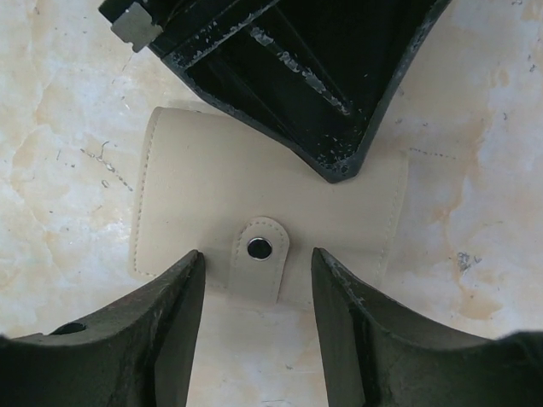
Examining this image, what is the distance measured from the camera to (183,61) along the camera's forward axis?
0.081m

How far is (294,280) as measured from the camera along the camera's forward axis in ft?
0.518

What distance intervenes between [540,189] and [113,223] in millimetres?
199

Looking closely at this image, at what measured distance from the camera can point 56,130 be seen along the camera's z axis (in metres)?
0.163

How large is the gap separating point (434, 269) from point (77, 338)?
0.161 meters

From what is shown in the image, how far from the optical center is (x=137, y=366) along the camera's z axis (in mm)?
68

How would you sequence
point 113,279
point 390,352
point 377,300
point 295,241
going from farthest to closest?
point 113,279 → point 295,241 → point 377,300 → point 390,352

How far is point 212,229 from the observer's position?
0.155 meters

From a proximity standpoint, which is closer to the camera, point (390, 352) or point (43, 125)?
point (390, 352)

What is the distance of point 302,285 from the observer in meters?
0.158

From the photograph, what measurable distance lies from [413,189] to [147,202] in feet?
0.388

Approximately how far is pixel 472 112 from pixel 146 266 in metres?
0.159

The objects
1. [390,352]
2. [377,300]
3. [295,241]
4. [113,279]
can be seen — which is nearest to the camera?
[390,352]

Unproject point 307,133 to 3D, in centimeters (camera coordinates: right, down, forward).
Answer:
(1.1, -2.1, 11.3)

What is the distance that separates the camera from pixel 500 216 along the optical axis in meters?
0.172

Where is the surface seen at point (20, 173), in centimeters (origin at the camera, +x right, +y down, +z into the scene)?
(-11.5, -1.4, 16.6)

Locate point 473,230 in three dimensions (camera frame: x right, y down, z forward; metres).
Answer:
(0.095, 0.013, 0.173)

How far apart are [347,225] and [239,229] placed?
4.5 centimetres

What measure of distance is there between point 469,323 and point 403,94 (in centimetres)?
11.7

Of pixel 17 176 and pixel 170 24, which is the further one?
pixel 17 176

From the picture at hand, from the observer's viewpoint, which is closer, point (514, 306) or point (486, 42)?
point (486, 42)

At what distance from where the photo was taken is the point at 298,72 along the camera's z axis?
93 millimetres

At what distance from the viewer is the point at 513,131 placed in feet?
0.539
